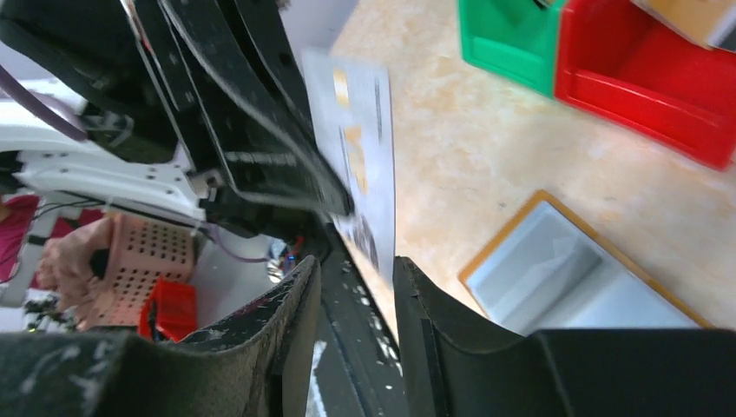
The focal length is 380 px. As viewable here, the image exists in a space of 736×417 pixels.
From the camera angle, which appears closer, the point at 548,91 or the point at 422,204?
the point at 548,91

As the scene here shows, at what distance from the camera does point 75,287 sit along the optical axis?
2.568 ft

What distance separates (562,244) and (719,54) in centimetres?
15.3

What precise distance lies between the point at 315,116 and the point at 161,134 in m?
0.190

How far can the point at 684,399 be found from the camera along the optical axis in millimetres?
31

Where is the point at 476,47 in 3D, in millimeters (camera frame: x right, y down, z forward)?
(102, -153, 350)

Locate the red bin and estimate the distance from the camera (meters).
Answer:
(634, 95), 0.228 meters

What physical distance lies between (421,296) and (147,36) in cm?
16.3

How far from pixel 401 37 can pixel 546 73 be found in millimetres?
293

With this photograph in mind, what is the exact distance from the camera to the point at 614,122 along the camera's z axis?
25.1cm

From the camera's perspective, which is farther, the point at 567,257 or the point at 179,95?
the point at 567,257

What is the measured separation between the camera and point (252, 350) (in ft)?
0.197

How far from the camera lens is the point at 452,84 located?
42.0 cm

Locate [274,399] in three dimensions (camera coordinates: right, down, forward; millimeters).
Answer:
(-17, 35, 69)

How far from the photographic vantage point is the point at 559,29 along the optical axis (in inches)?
9.91

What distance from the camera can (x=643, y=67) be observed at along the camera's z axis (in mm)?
267

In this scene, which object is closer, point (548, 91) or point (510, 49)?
point (548, 91)

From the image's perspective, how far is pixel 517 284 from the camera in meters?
0.283
